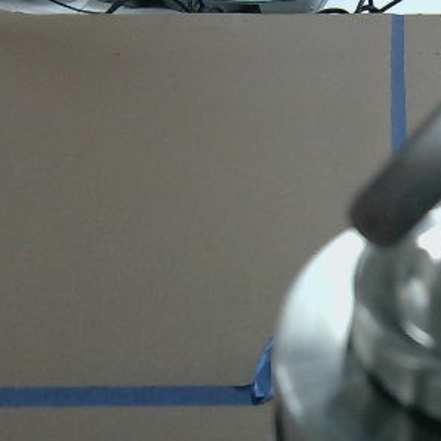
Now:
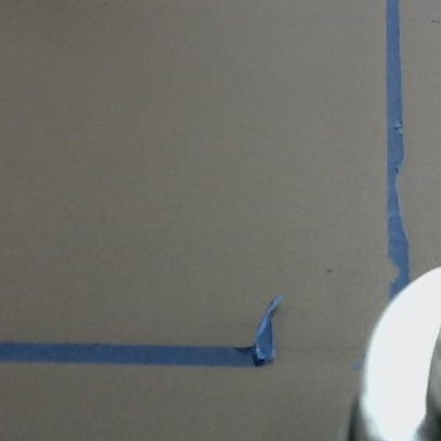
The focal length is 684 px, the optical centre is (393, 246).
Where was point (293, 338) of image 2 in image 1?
hidden
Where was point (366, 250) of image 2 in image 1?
hidden
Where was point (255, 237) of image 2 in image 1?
[256, 273]
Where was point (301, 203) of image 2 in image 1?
[303, 238]
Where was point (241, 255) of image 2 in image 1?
[242, 292]
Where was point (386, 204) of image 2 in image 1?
hidden
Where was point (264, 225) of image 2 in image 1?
[265, 261]
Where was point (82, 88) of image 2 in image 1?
[90, 134]
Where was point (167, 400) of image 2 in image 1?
out of view
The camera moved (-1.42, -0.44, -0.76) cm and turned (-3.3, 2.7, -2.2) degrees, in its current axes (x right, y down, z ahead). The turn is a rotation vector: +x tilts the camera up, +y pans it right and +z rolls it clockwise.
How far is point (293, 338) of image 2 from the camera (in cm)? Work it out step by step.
Match in image 1: hidden, so can't triangulate
Estimated depth ~ 29.8 cm
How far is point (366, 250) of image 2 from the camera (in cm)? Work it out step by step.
Match in image 1: hidden, so can't triangulate
Estimated depth ~ 34.2 cm
